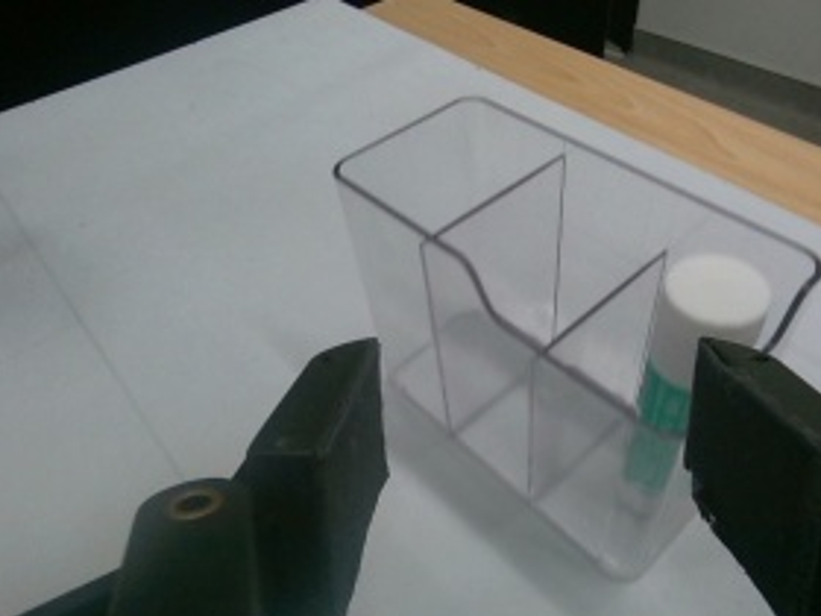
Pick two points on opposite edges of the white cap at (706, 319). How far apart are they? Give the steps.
Real size ≈ 3.4 cm
Endpoints: (681, 386), (729, 260)
Apparent size = √((729 − 681)² + (386 − 260)²) = 135 px
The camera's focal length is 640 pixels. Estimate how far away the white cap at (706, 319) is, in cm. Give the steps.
Distance = focal length × real size ÷ apparent size = 640 × 3.4 ÷ 135 = 16.1 cm
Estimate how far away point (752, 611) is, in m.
0.200
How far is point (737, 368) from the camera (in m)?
0.090
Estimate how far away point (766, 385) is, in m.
0.085
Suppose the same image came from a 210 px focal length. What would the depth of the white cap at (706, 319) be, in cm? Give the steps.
Distance = focal length × real size ÷ apparent size = 210 × 3.4 ÷ 135 = 5.3 cm
